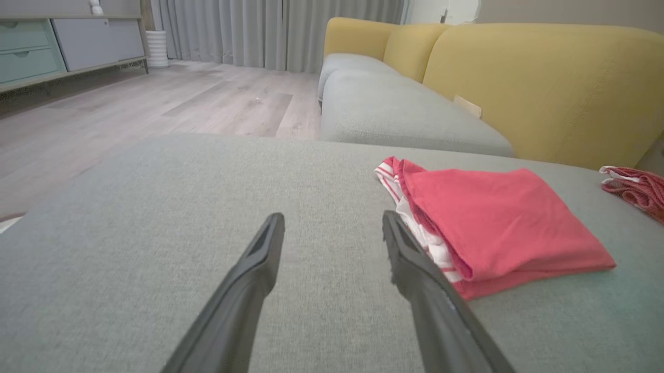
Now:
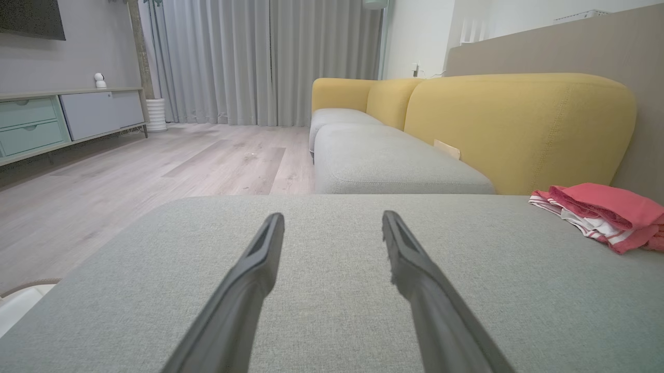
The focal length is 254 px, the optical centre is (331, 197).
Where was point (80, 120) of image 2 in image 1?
[75, 49]
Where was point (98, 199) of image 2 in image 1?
[95, 135]
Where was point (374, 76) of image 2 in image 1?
[397, 20]
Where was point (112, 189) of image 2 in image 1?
[109, 125]
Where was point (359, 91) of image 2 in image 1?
[378, 36]
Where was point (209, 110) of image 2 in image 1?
[213, 47]
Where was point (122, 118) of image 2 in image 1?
[120, 50]
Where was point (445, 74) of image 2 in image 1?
[476, 21]
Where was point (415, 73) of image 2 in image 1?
[442, 19]
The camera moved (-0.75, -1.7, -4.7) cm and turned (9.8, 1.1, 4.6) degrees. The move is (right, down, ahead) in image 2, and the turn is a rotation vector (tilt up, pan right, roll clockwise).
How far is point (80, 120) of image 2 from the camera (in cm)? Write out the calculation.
Match in image 1: (75, 49)
Lens distortion: too large to triangulate
Estimated depth: about 179.5 cm
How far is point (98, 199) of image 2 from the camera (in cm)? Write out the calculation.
Match in image 1: (95, 135)
Lens distortion: too large to triangulate
Estimated depth: about 128.8 cm
